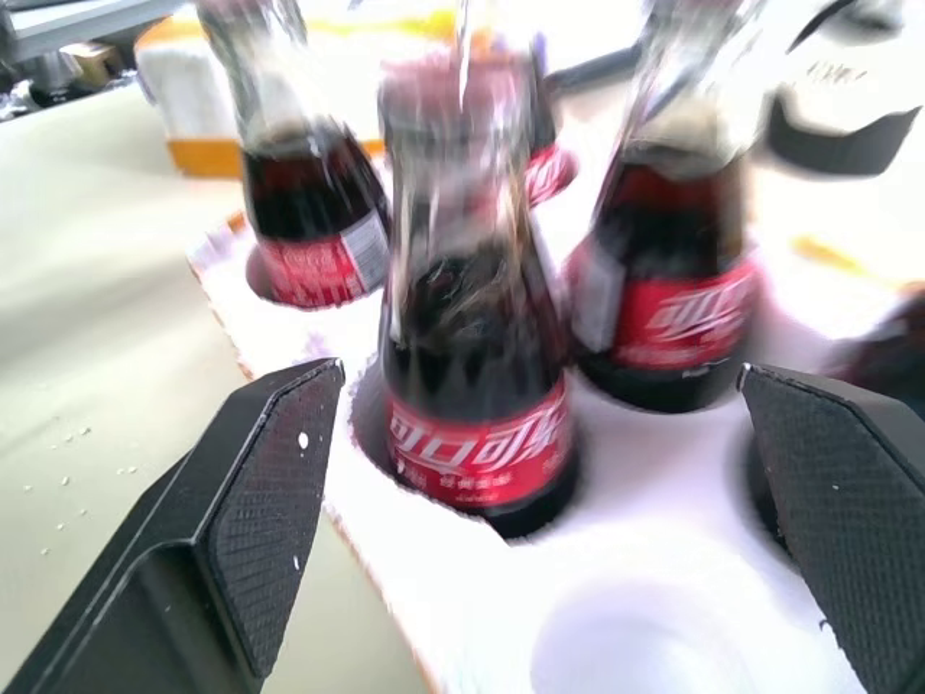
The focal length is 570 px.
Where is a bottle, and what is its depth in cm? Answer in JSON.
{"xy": [312, 188], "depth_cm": 20.5}
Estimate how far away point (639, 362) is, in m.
0.163
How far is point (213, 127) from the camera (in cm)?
41.8
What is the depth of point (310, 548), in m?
0.083
